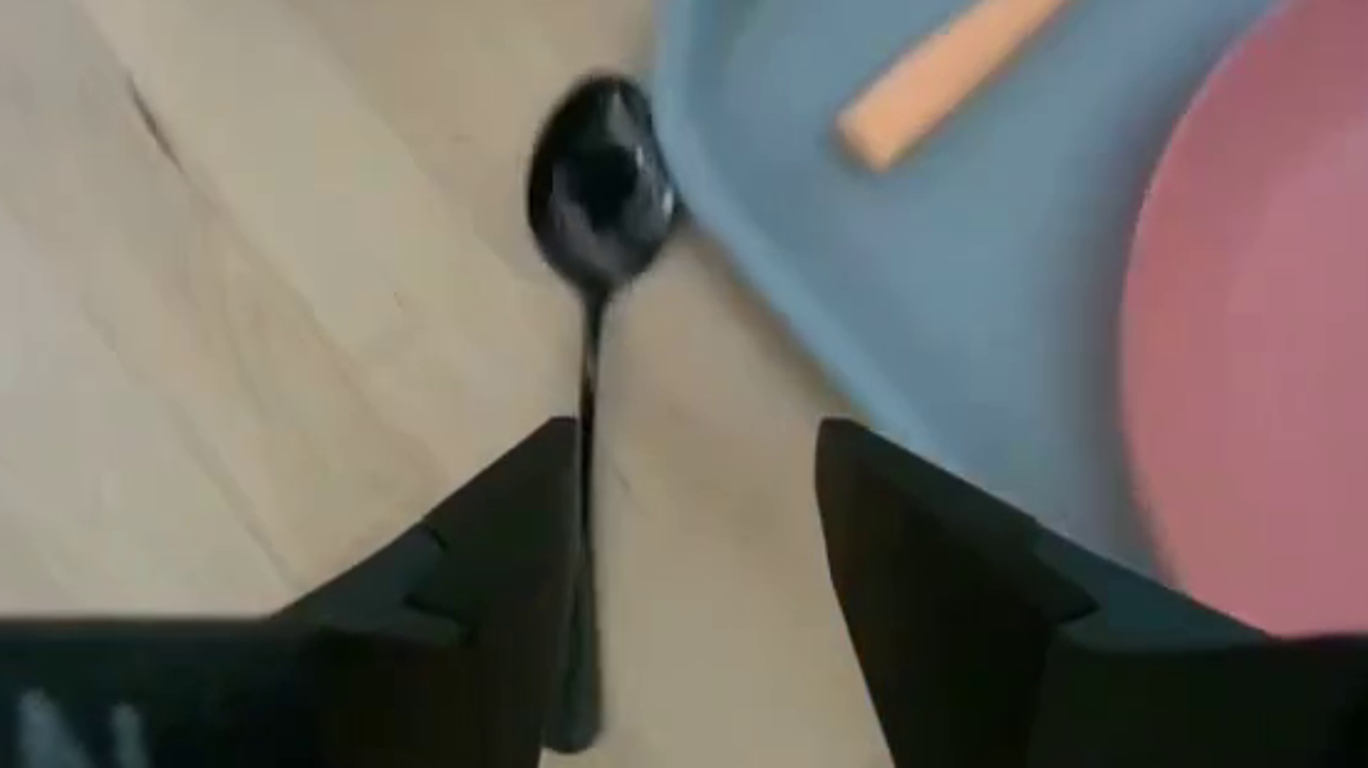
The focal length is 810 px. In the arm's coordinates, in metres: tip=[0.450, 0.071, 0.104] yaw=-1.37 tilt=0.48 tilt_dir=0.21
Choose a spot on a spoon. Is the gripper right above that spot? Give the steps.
Spoon: at (600, 194)
Going straight down, the gripper lands at: (667, 438)
Error right in the picture ≈ -0.019 m
Error up in the picture ≈ 0.067 m
Picture right, in the arm's axes = (cos(yaw), sin(yaw)) = (cos(-1.37), sin(-1.37)) = (0.199, -0.980)
Picture up, in the arm's axes = (-sin(yaw), cos(yaw)) = (0.980, 0.199)
Move = error right × picture right + error up × picture up = -0.019 × (0.199, -0.980) + 0.067 × (0.980, 0.199) = (0.062, 0.032) m
Target = tip + move = (0.450, 0.071) + (0.062, 0.032) = (0.512, 0.103) m
Distance to move = √(0.062² + 0.032²) = 0.070 m
Lined up (within 0.02 m)? 0.070 ≥ 0.02, so no
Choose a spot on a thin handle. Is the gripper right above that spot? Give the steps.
Thin handle: at (933, 78)
Going straight down, the gripper lands at: (667, 438)
Error right in the picture ≈ 0.075 m
Error up in the picture ≈ 0.101 m
Picture right, in the arm's axes = (cos(yaw), sin(yaw)) = (cos(-1.37), sin(-1.37)) = (0.199, -0.980)
Picture up, in the arm's axes = (-sin(yaw), cos(yaw)) = (0.980, 0.199)
Move = error right × picture right + error up × picture up = 0.075 × (0.199, -0.980) + 0.101 × (0.980, 0.199) = (0.114, -0.053) m
Target = tip + move = (0.450, 0.071) + (0.114, -0.053) = (0.564, 0.018) m
Distance to move = √(0.114² + (-0.053)²) = 0.126 m
Lined up (within 0.02 m)? 0.126 ≥ 0.02, so no
